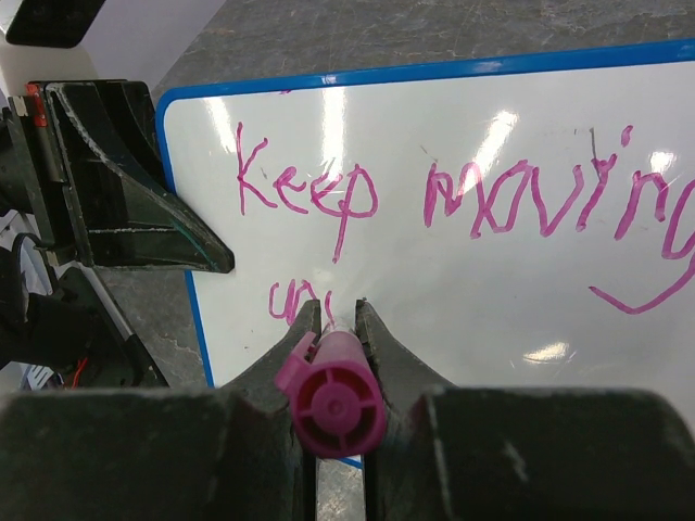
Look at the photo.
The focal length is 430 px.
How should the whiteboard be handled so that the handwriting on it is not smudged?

Hold it by its edges.

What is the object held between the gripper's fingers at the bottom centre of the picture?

It is a magenta marker.

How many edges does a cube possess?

Twelve edges

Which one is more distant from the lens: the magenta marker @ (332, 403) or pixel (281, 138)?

pixel (281, 138)

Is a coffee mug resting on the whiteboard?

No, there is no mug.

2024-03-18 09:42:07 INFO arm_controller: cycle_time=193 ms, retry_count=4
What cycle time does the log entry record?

193 ms

